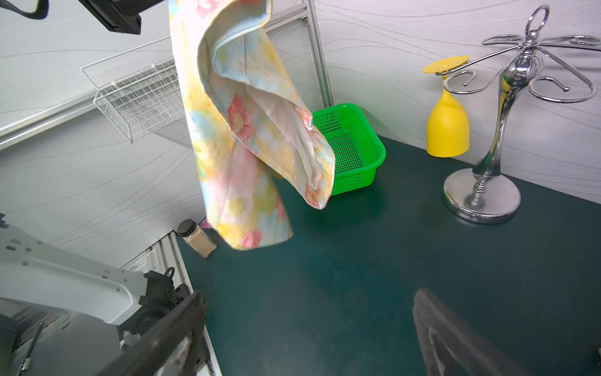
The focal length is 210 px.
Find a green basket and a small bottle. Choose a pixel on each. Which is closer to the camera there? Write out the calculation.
Green basket: at (360, 152), depth: about 68.9 cm
Small bottle: at (188, 230), depth: about 53.6 cm
Comparison: 53.6 < 68.9
Closer to the camera: small bottle
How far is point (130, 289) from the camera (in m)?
0.335
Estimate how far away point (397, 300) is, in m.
0.403
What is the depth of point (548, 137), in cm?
43.0
